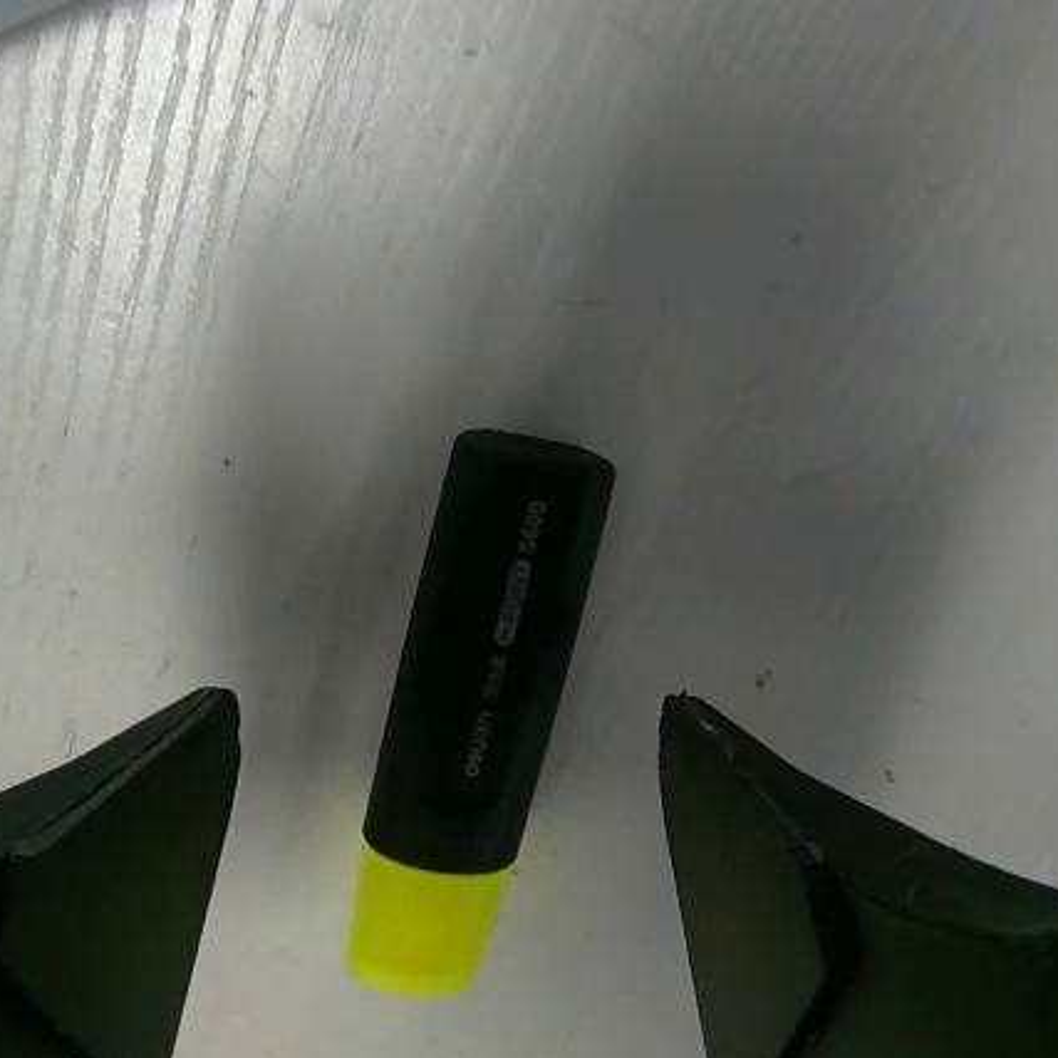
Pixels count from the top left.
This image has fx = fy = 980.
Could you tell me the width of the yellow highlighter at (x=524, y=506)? Roughly 1.0 in.
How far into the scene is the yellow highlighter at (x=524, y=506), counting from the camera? The yellow highlighter at (x=524, y=506) sits about 5.5 in away.
